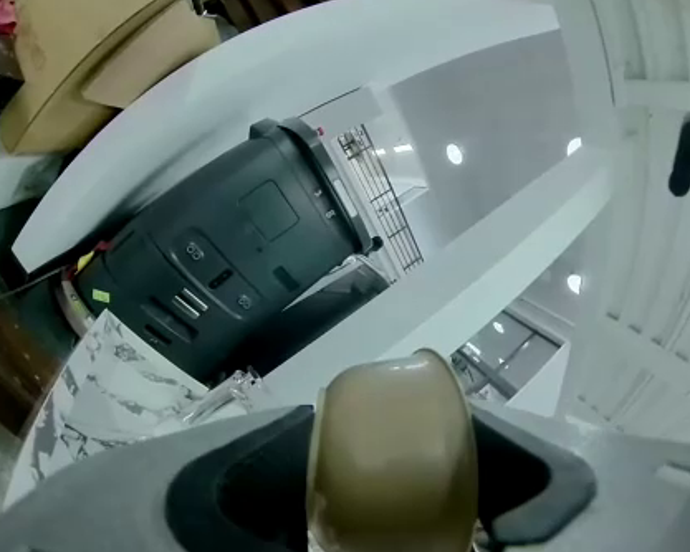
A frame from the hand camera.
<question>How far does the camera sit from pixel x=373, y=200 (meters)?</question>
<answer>6.10 metres</answer>
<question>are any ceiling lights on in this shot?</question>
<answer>Yes, several are lit</answer>
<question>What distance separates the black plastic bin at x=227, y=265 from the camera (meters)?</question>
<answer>0.76 metres</answer>
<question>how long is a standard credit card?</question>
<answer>A standard credit card is about 85.6 mm long.</answer>
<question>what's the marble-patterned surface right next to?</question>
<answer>The big dark plastic bin</answer>
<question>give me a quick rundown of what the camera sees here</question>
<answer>A tilted, wide-angle indoor view with a large dark plastic bin on the left, near a white marble-patterned surface. A shiny tan object sits between the dark gripper fingers at the bottom. Cardboard-colored boxes are in the top left, and there's a white ceiling with lights on the right.</answer>
